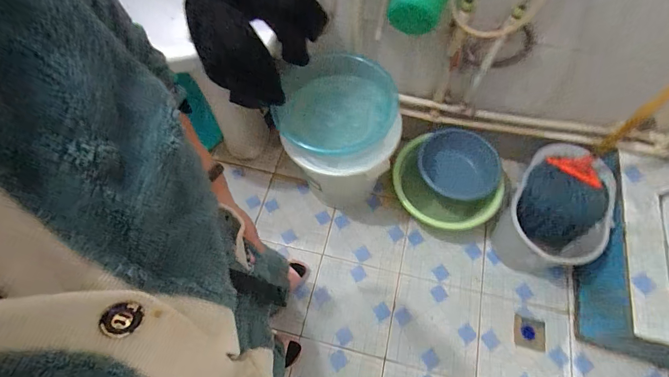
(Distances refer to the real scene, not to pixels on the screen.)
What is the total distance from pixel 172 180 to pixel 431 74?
101.6 cm

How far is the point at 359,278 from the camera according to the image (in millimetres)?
1258

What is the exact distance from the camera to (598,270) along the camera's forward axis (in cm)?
110.7

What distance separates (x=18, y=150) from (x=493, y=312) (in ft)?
4.380

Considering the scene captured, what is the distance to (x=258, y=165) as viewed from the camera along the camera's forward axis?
140.2 cm

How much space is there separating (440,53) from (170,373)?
102.3cm

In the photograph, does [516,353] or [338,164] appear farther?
[516,353]

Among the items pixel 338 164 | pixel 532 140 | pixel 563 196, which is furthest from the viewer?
pixel 532 140

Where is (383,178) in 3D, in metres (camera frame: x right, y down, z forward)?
(0.188, -0.037, 1.317)

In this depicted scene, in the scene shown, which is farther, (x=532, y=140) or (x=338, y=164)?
(x=532, y=140)

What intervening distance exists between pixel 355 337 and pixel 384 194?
528mm

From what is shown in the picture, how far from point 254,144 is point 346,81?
19.80 inches

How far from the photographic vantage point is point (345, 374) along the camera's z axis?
1131 millimetres

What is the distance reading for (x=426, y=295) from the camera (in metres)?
1.210

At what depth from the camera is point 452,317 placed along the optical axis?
1.176m

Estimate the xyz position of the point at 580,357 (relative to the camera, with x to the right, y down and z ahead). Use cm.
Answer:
(80.7, 55.3, 111.3)

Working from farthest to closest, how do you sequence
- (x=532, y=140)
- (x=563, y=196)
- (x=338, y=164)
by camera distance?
(x=532, y=140) > (x=563, y=196) > (x=338, y=164)

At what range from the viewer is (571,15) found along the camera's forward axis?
2.969ft

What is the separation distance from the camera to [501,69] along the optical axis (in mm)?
1040

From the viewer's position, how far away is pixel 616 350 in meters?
1.111

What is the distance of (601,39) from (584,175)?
0.395 metres

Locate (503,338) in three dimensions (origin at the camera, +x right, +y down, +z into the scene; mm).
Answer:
(578, 511, 1158)

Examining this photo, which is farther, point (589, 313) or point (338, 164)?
point (589, 313)
